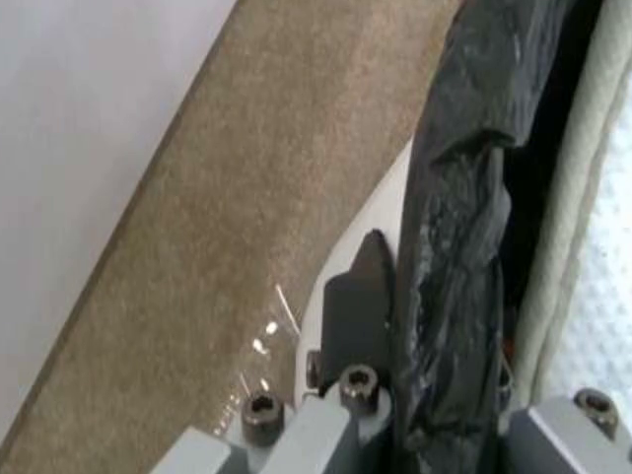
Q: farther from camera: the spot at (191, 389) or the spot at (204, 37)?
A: spot at (204, 37)
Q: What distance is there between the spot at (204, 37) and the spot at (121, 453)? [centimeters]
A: 31.4
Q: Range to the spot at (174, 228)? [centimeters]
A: 46.3
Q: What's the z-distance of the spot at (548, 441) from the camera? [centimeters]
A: 7.8
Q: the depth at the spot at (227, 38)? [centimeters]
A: 55.2
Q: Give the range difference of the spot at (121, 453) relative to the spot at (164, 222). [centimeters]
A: -7.8
